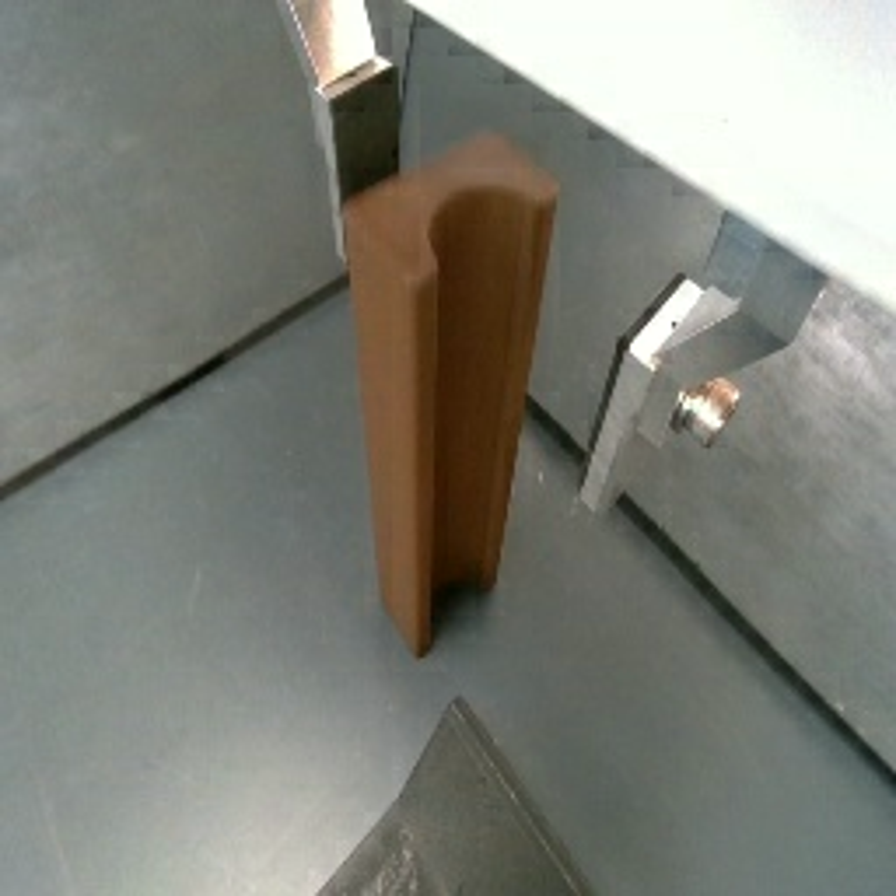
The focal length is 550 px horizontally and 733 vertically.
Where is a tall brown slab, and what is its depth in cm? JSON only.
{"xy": [432, 313], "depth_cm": 12.6}
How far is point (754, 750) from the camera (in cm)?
21.9
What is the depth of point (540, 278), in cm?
14.9
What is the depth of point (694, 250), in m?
0.256
